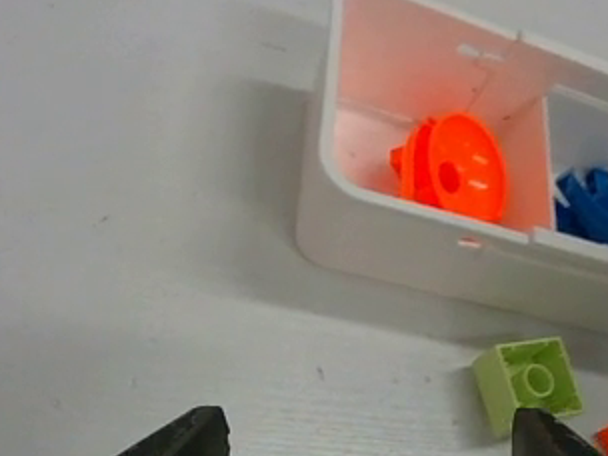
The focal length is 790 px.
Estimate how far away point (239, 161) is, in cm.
30.5
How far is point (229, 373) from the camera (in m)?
0.270
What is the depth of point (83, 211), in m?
0.271
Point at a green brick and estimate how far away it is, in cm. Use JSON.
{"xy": [519, 373], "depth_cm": 29.9}
